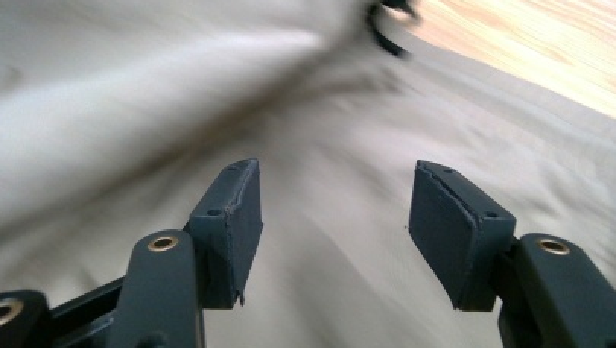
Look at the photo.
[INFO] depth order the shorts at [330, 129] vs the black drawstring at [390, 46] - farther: The black drawstring.
